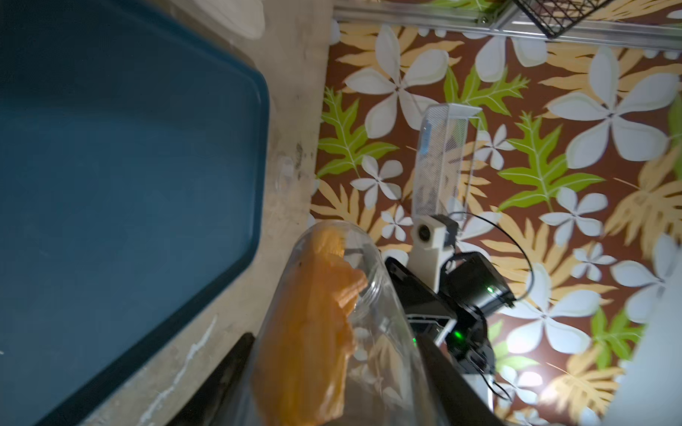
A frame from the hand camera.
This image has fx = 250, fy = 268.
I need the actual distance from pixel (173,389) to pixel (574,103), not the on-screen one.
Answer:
Just about 91.3 cm.
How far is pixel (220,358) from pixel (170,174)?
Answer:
Straight line: 25.2 cm.
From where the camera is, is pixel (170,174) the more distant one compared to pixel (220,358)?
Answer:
No.
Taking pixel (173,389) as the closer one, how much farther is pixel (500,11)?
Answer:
29.8 cm farther.
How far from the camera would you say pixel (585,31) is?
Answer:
Somewhere near 57.0 cm.
